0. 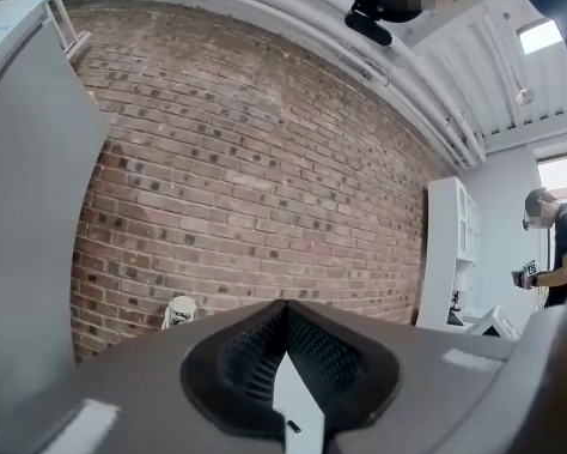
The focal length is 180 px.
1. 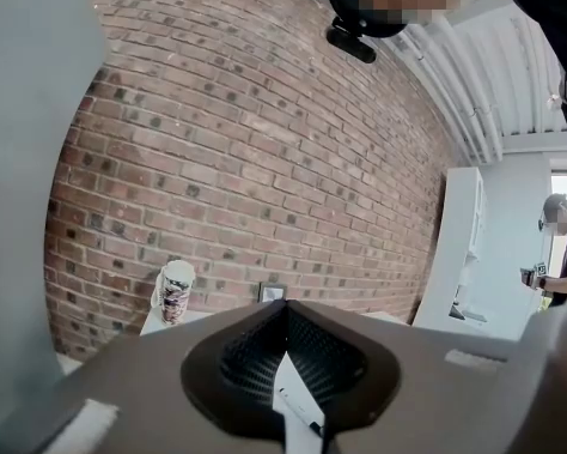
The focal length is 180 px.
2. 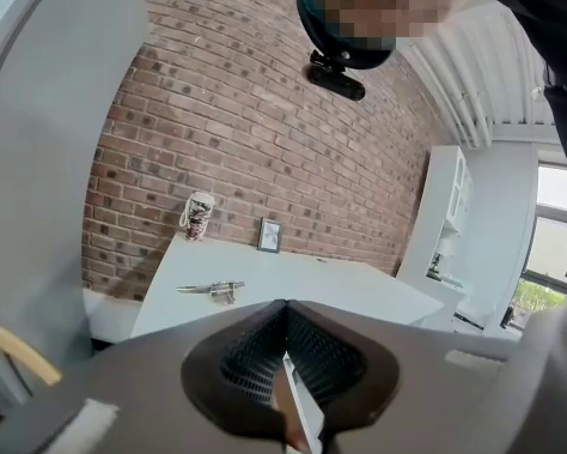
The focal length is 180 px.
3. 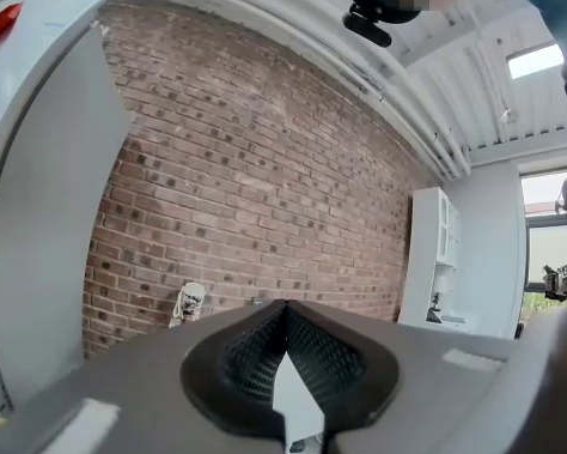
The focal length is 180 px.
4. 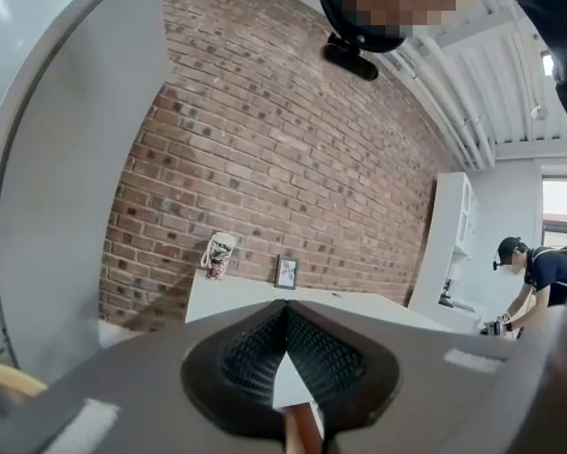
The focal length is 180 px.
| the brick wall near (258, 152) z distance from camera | 742mm |
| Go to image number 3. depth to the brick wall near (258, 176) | 843mm |
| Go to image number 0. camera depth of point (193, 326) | 77mm |
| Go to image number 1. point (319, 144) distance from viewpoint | 661mm |
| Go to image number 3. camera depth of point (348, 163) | 1129mm |
